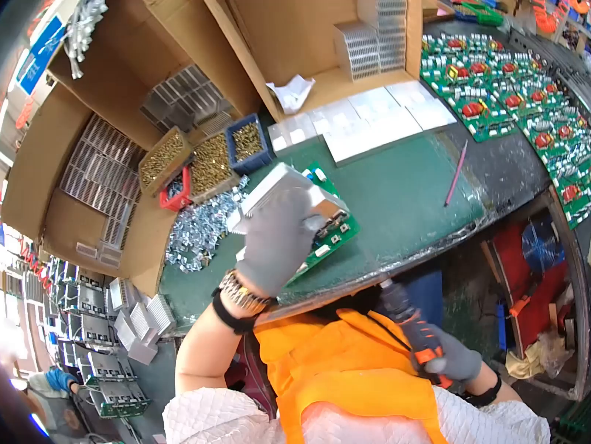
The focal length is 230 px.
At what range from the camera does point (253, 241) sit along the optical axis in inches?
10.86

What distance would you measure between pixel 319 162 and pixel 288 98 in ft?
0.672

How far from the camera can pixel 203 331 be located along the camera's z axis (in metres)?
0.270

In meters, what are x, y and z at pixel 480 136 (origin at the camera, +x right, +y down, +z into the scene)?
(0.442, -0.205, 0.382)

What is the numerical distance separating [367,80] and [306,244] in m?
0.493

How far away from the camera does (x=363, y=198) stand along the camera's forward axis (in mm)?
437

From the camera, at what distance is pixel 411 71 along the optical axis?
47.5 cm

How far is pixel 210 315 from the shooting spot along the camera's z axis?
27.7 cm

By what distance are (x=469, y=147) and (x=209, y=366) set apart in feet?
2.206

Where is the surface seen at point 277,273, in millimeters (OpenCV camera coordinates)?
(-23, 64, 278)

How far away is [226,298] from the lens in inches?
10.81

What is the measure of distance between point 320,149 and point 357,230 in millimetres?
238

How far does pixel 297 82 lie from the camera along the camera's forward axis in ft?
1.866

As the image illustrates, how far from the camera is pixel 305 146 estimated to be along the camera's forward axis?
20.11 inches

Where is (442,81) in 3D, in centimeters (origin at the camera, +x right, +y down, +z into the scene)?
(41.5, -40.4, 45.7)

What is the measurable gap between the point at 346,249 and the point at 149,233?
558mm

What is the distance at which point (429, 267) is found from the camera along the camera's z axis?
97.8 centimetres

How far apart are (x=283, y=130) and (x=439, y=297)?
1.856 ft
